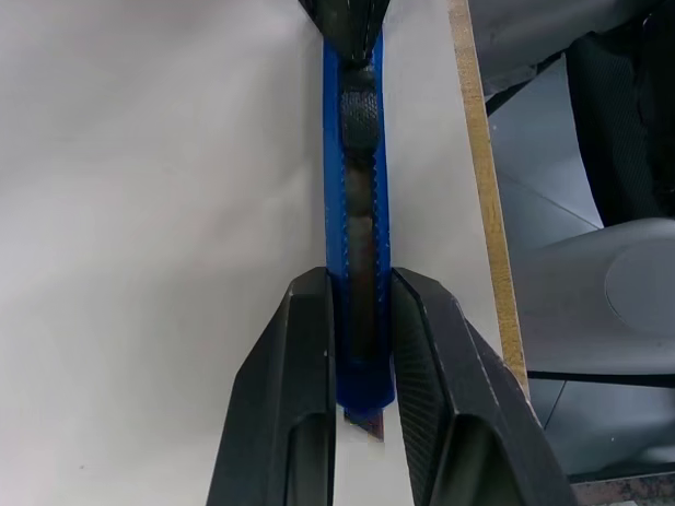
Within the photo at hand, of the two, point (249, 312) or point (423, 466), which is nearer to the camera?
point (423, 466)

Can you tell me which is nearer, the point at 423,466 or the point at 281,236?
the point at 423,466

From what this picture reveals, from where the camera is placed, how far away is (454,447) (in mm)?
62

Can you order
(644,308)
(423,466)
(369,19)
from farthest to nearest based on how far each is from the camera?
(644,308) → (369,19) → (423,466)

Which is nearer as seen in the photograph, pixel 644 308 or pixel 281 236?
pixel 281 236

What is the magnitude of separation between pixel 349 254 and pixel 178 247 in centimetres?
4.2

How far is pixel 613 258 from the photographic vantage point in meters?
0.28

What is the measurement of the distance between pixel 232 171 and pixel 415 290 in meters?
0.06

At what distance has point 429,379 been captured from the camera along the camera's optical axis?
65mm

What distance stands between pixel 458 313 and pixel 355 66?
0.06m

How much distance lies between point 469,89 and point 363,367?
0.267 ft

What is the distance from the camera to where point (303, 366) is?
0.07 meters

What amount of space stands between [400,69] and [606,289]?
23.6cm

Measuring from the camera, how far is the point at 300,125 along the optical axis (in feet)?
0.36

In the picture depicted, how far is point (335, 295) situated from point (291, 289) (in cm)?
1.2

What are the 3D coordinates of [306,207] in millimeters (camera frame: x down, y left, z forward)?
(-11, 8, 108)

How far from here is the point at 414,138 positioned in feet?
0.38

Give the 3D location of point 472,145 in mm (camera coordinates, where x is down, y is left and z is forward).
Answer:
(-29, -36, 116)

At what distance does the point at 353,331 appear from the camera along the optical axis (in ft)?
0.30

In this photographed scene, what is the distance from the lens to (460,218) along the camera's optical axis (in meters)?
0.11

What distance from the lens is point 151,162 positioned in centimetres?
10.6

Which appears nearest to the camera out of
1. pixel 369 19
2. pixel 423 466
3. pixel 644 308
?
pixel 423 466

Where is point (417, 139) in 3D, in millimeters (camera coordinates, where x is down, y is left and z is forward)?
(-31, -21, 116)
